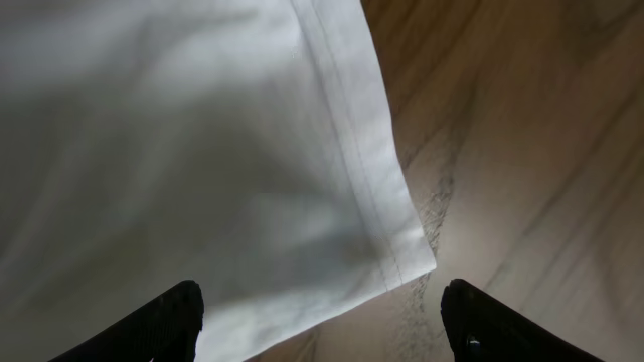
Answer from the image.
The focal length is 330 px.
camera distance point column 544, row 89 minus point column 120, row 29:
0.032 meters
camera distance point column 525, row 290 minus point column 95, row 133:
0.044 meters
camera depth of point column 309, row 93:
0.108 meters
depth to point column 93, row 208:
0.101 meters
distance camera to point column 221, row 64:
0.101 meters
spatial distance point column 525, row 290 to point column 309, row 93:
0.124 meters
